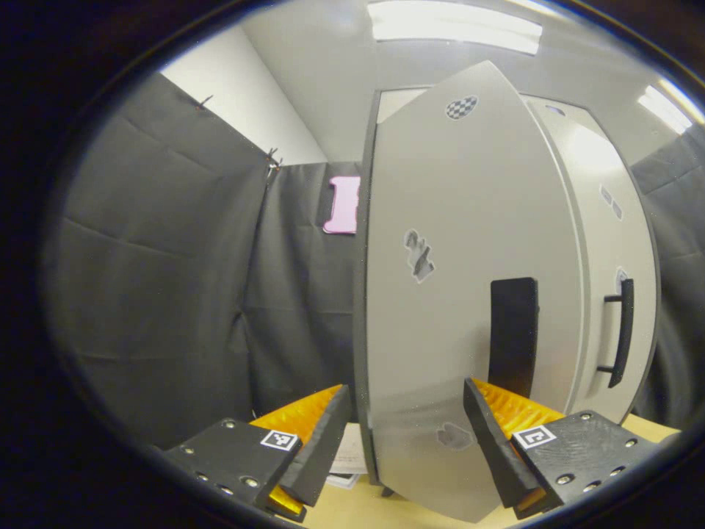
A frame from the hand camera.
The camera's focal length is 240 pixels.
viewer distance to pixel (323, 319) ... 0.951 meters.
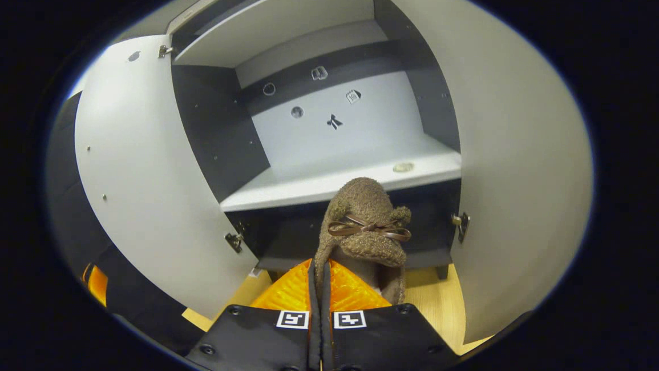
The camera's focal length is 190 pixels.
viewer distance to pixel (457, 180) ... 0.241 meters.
